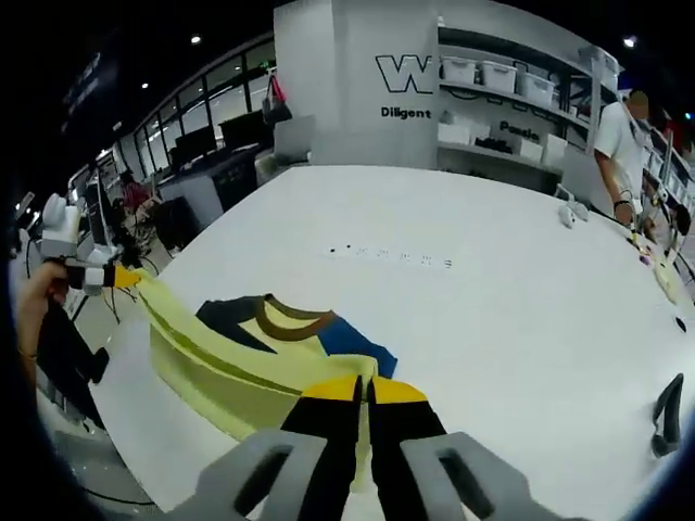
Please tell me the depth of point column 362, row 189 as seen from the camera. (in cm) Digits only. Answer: 69.8
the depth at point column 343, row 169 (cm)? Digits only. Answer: 87.8
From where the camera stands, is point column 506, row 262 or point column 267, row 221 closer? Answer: point column 506, row 262
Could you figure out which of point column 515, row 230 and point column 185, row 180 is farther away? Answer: point column 185, row 180
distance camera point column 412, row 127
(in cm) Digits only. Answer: 204.3
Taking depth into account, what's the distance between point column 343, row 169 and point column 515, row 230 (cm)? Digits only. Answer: 68.6
